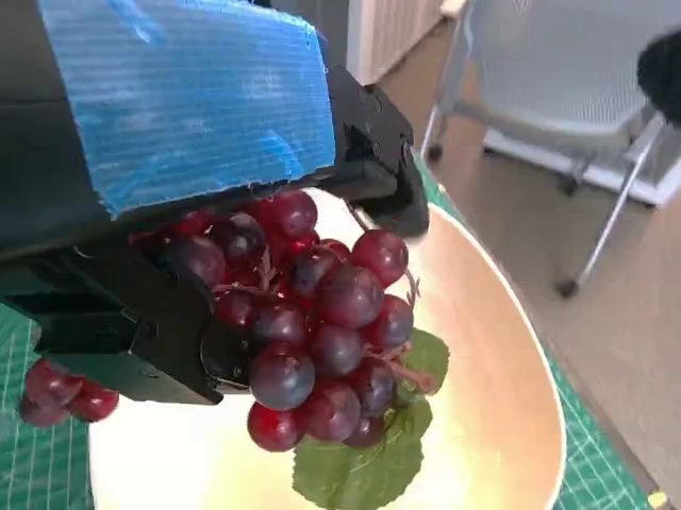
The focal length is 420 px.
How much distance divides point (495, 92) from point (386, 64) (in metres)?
1.02

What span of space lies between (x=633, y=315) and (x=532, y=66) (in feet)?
2.45

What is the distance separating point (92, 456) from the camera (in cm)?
18.3

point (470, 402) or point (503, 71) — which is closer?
point (470, 402)

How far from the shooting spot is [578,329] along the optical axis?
1.12 metres

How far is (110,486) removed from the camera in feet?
0.60

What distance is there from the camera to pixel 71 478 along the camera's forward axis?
0.23m

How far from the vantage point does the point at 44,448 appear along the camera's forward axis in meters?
0.23

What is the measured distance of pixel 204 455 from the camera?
9.13 inches

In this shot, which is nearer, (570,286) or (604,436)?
(604,436)

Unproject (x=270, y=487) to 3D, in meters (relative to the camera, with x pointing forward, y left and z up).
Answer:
(0.226, 0.037, -0.125)

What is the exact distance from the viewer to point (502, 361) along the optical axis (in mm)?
249

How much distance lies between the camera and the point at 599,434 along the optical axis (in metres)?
0.25

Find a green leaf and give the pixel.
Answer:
[367, 462]

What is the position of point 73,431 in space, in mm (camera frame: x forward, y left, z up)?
(241, 155, -102)

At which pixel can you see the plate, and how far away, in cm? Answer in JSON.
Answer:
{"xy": [500, 393], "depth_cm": 24.4}

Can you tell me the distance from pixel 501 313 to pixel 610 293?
1.17m

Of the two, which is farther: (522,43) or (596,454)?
(522,43)

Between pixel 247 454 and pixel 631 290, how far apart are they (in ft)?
4.38
